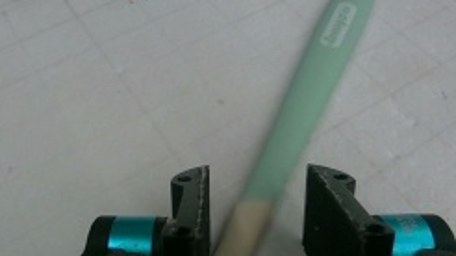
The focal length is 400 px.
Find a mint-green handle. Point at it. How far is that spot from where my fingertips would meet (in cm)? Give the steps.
Where the fingertips would meet: pixel (248, 208), depth ≈ 11.2 cm
Mint-green handle: pixel (345, 13), depth ≈ 14.8 cm
Ahead = object depth - fingertip depth = 14.8 - 11.2 = 3.6 cm
Right of the fingertips ≈ 3.9 cm
Down from the fingertips ≈ -7.0 cm
Total distance = sqrt(ahead^2 + right^2 + down^2) = sqrt(3.6^2 + 3.9^2 + (-7.0)^2) = 8.8 cm
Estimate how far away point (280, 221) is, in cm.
11.3
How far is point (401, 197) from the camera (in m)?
0.115
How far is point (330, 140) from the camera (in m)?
0.126
